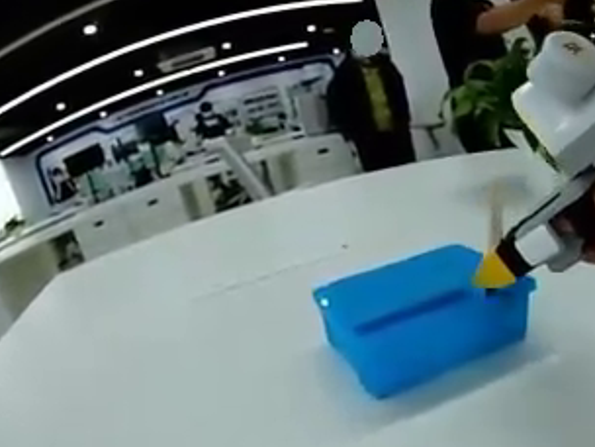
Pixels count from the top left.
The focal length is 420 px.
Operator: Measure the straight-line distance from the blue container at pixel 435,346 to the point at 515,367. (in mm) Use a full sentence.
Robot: The segment joining the blue container at pixel 435,346 and the point at 515,367 has a length of 75 mm.
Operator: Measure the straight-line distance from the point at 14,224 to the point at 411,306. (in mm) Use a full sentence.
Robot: The segment joining the point at 14,224 and the point at 411,306 has a length of 5667 mm.
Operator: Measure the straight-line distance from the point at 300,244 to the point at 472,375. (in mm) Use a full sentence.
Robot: The segment joining the point at 300,244 and the point at 472,375 has a length of 437 mm.
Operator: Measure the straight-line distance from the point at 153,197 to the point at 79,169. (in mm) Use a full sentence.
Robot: The segment joining the point at 153,197 and the point at 79,169 has a length of 3268 mm.
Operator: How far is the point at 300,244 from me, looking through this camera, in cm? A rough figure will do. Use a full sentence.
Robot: From where the picture was taken, the point at 300,244 is about 70 cm away.
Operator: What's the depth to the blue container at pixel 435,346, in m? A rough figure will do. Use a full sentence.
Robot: The distance between the lens and the blue container at pixel 435,346 is 0.29 m.
